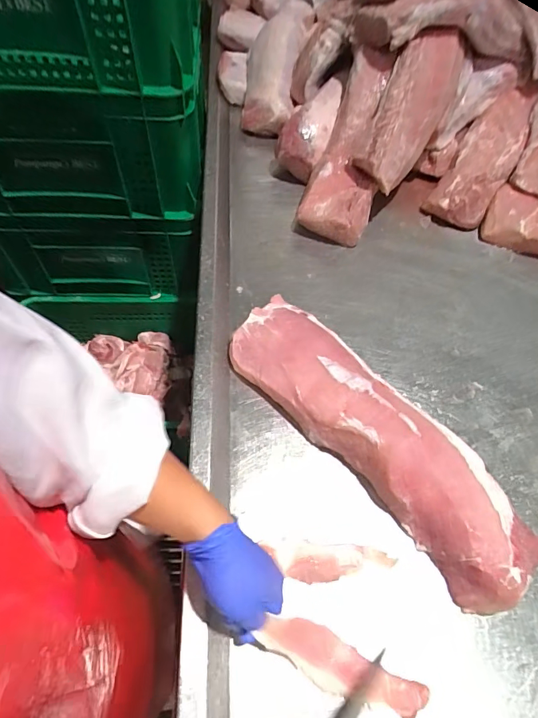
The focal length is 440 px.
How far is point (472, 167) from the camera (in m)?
0.853
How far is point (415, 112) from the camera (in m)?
0.735
